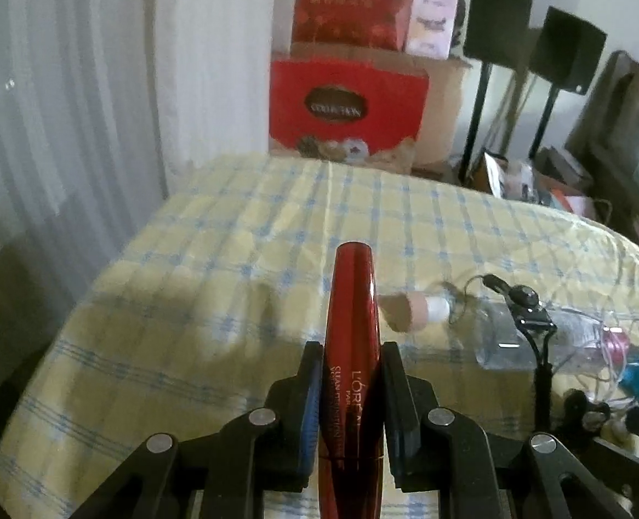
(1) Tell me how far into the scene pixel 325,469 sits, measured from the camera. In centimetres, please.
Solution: 8.9 cm
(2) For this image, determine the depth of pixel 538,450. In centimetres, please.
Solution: 5.6 cm
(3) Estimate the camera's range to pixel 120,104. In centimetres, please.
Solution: 29.6 cm
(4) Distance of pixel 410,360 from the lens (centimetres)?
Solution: 18.8 cm
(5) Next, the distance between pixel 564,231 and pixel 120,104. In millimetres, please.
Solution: 505 mm
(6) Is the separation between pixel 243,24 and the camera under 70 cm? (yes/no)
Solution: yes
